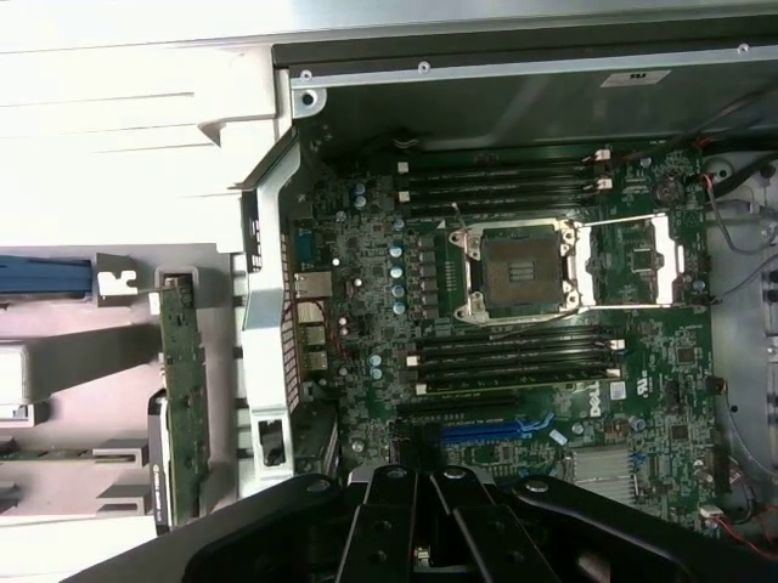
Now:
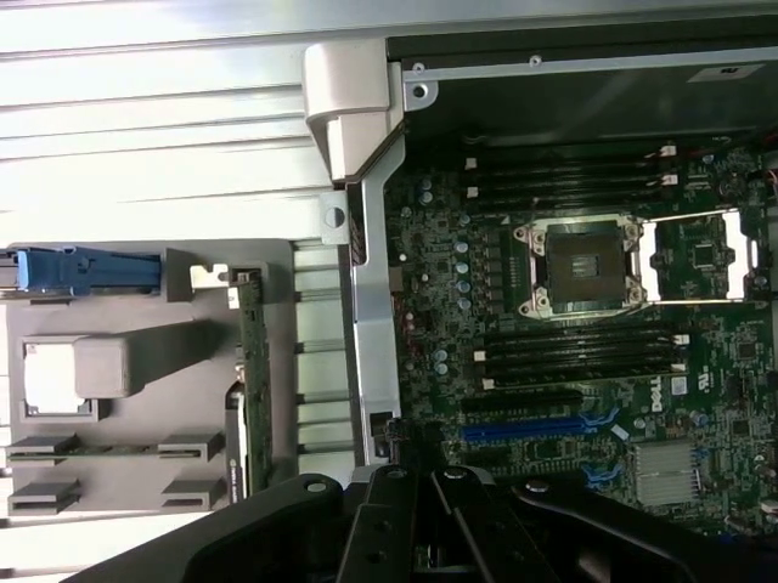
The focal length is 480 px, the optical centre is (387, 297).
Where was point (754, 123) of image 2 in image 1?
[686, 127]
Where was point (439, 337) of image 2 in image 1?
[374, 341]
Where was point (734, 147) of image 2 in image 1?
[672, 151]
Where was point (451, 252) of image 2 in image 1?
[386, 256]
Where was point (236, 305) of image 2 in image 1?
[157, 310]
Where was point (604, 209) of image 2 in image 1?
[541, 213]
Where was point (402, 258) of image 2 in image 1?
[336, 262]
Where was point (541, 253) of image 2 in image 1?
[477, 257]
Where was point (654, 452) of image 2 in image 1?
[592, 457]
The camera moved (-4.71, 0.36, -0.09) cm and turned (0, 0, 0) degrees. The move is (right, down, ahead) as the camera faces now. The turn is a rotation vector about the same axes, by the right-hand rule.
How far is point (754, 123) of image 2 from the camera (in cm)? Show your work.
Match in image 1: (686, 127)
Lens distortion: small
Without the rotation = (686, 127) rotated by (0, 0, 0) degrees = (686, 127)
Parallax in x = 686 - 754 = -68 px
Pixels from centre = 686 - 387 = 299 px
Depth = (focal length * move right - pixels from centre * move ahead) / parallax = (480 * (-4.71) - 299 * (-0.09)) / (-68) = (-2260.8 - (-26.91)) / (-68) = -2233.89 / (-68) = 32.9 cm
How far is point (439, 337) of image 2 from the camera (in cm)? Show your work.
Match in image 1: (374, 341)
Lens distortion: small
Without the rotation = (374, 341) rotated by (0, 0, 0) degrees = (374, 341)
Parallax in x = 374 - 439 = -65 px
Pixels from centre = 374 - 387 = -13 px
Depth = (focal length * move right - pixels from centre * move ahead) / parallax = (480 * (-4.71) - (-13) * (-0.09)) / (-65) = (-2260.8 - 1.17) / (-65) = -2261.97 / (-65) = 34.8 cm
